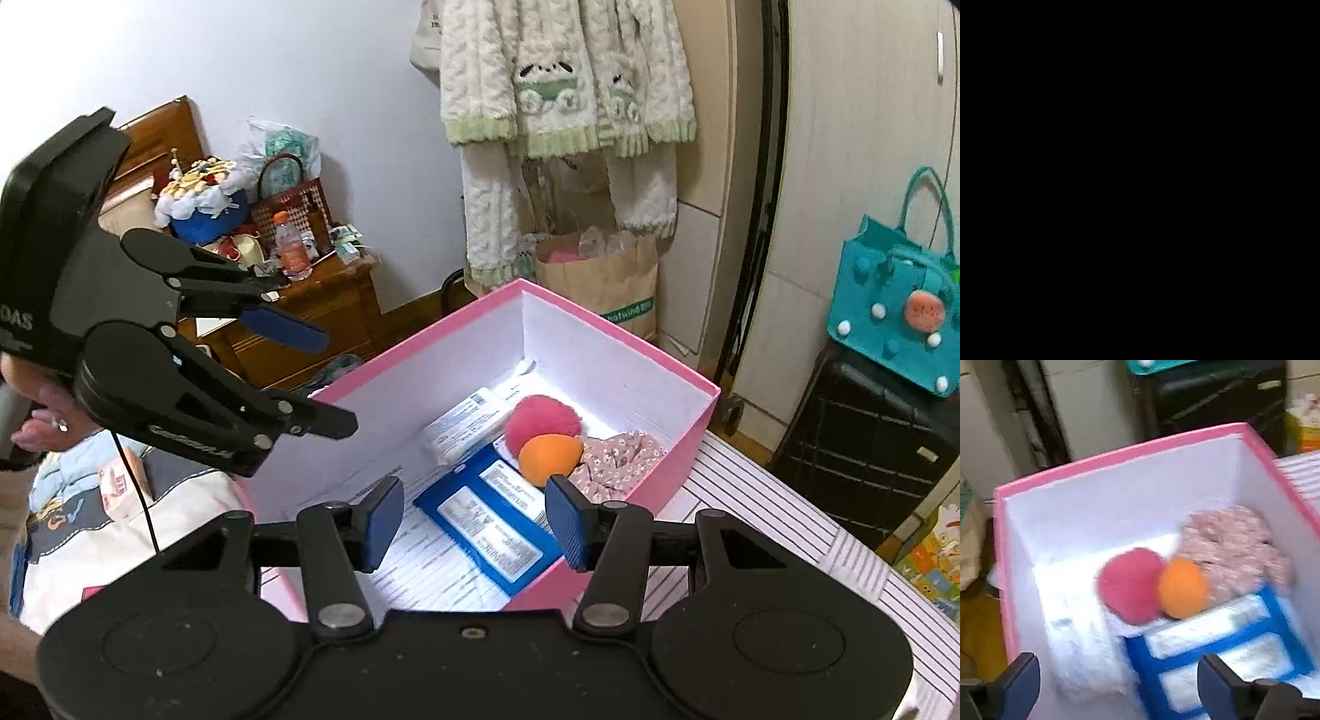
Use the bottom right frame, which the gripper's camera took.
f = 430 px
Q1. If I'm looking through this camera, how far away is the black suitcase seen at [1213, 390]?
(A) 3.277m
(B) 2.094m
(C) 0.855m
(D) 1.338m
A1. C

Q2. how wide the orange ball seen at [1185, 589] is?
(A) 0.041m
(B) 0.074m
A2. A

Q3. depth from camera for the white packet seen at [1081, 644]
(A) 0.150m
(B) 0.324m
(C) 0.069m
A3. B

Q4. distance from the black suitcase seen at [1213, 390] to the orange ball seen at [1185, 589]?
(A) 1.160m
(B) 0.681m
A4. B

